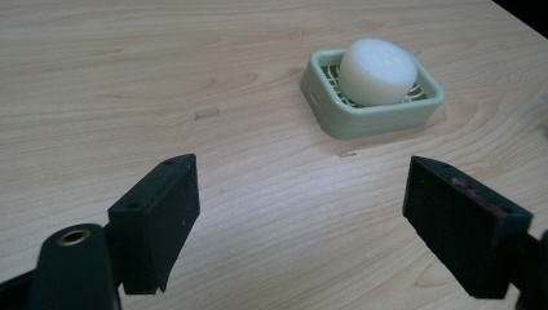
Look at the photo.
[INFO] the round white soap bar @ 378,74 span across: 64 mm.
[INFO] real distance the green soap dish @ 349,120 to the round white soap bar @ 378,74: 45 mm.
